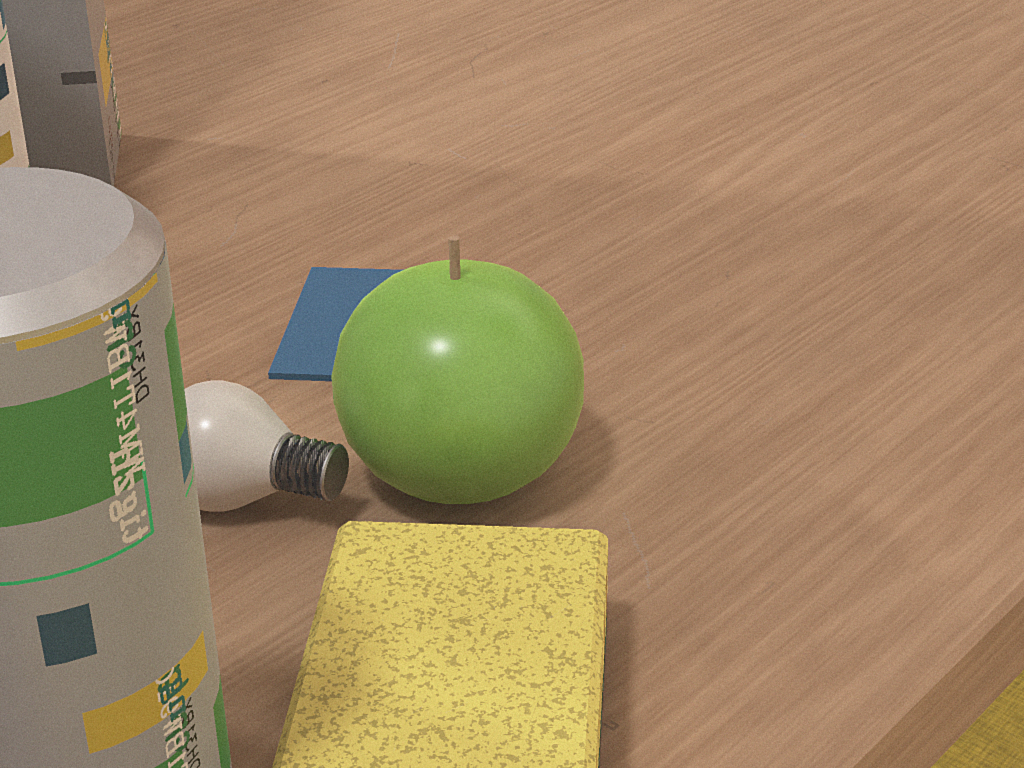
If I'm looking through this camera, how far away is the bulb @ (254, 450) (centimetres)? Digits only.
41.5
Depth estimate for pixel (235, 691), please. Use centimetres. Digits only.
37.5
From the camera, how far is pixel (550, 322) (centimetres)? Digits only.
41.4
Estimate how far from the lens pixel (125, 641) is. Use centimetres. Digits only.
27.5
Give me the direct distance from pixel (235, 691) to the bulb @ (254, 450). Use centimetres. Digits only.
6.3
